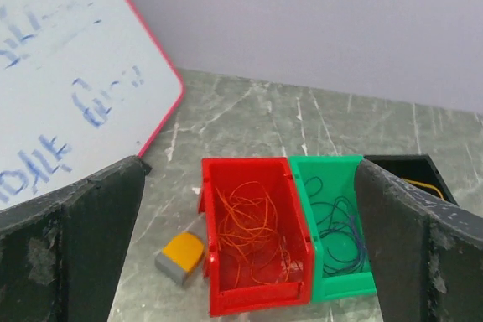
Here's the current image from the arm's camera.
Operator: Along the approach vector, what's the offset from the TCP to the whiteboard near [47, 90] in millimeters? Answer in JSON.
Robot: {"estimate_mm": 200}
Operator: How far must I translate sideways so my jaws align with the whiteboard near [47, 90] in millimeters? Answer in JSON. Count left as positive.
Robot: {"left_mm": 238}
